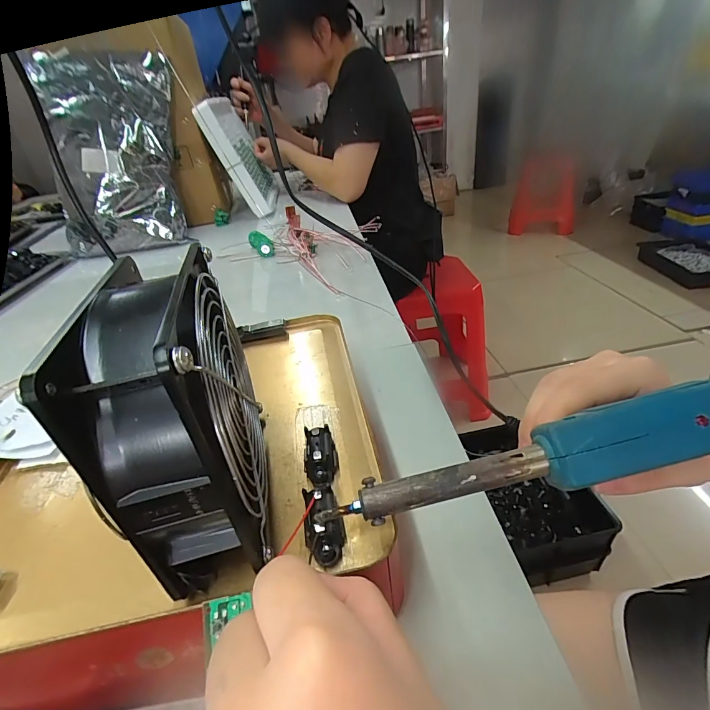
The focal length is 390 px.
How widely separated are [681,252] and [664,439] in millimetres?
2697

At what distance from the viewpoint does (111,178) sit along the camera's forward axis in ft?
2.498

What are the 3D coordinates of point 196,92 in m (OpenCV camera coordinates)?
(-0.362, -0.599, 0.890)

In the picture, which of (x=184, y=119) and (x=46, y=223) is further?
(x=46, y=223)

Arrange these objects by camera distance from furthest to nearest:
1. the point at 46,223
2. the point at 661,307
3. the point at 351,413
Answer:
the point at 661,307, the point at 46,223, the point at 351,413

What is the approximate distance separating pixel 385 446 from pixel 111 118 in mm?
836

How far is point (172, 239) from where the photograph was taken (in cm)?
80.0

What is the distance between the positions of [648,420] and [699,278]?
240.4 cm

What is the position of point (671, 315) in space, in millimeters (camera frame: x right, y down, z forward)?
(1456, -182, 1793)

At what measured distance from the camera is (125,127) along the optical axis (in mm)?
740

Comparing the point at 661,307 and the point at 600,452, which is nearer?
the point at 600,452

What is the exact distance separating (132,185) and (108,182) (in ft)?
0.139

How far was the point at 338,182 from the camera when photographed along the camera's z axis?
987 mm

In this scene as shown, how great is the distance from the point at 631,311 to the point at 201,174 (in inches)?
77.00

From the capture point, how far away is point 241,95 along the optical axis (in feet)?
3.383

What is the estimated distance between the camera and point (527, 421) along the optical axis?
21.3 cm

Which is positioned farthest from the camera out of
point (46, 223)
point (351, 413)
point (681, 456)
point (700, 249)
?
point (700, 249)

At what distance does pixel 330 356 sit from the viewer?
0.315 metres

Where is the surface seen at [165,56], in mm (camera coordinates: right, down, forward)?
(-362, -568, 744)

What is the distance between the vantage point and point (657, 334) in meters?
1.740

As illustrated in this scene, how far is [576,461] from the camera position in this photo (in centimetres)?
15.9

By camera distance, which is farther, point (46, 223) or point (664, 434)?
point (46, 223)

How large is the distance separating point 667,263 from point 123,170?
2.539 meters
